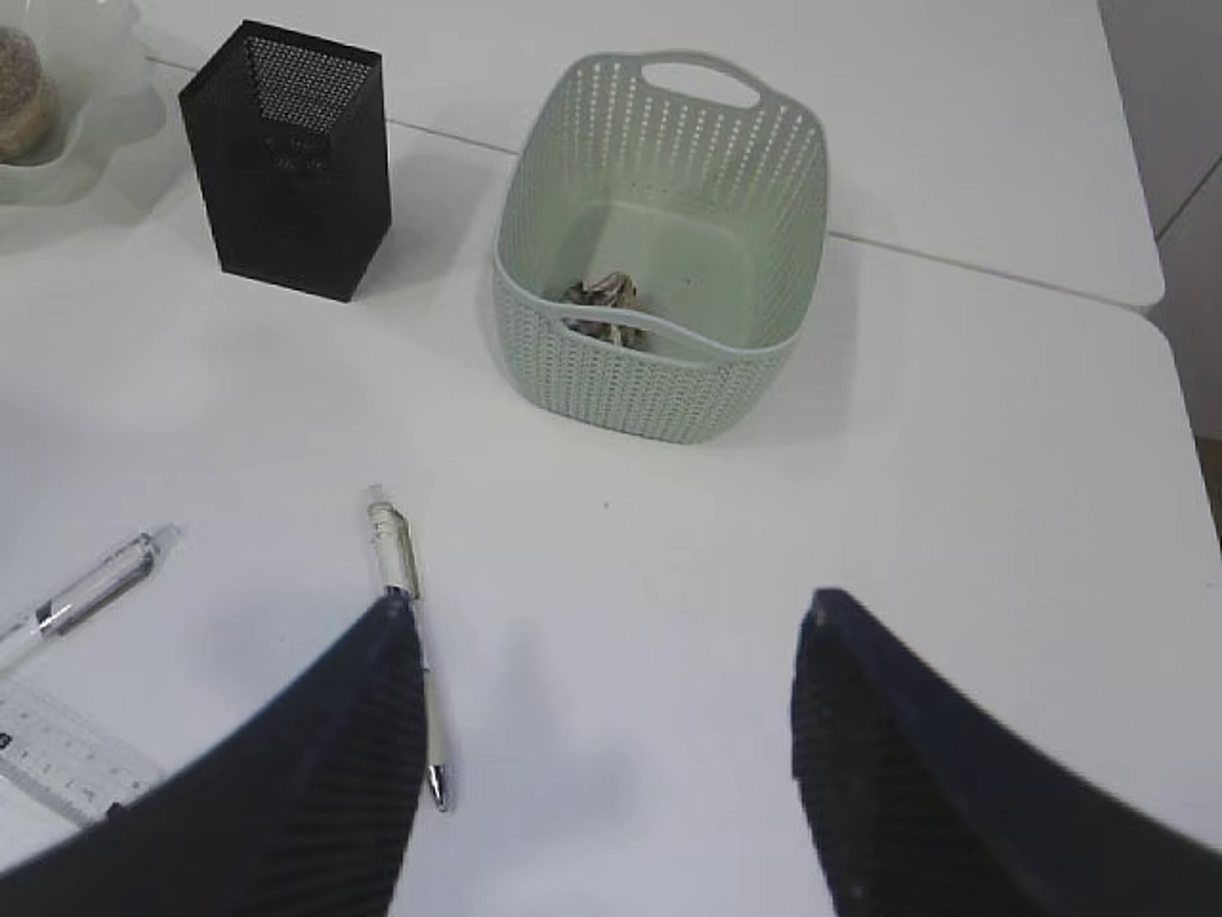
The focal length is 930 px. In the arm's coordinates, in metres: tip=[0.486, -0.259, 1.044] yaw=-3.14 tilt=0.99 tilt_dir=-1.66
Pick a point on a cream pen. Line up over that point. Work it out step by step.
Cream pen: pixel (396, 551)
Spot straight below the gripper: (495, 874)
Gap right in the image ≈ -0.050 m
Gap up in the image ≈ 0.129 m
Image right, in the arm's axes = (cos(yaw), sin(yaw)) = (cos(-3.14), sin(-3.14)) = (-1.000, -0.002)
Image up, in the arm's axes = (-sin(yaw), cos(yaw)) = (0.002, -1.000)
Move = gap right × image right + gap up × image up = -0.050 × (-1.000, -0.002) + 0.129 × (0.002, -1.000) = (0.050, -0.129) m
Goal = tip + move = (0.486, -0.259) + (0.050, -0.129) = (0.536, -0.388) m
Length of the move = √(0.050² + (-0.129)²) = 0.138 m
Lined up to begin with (within 0.02 m)? 0.138 ≥ 0.02, so no
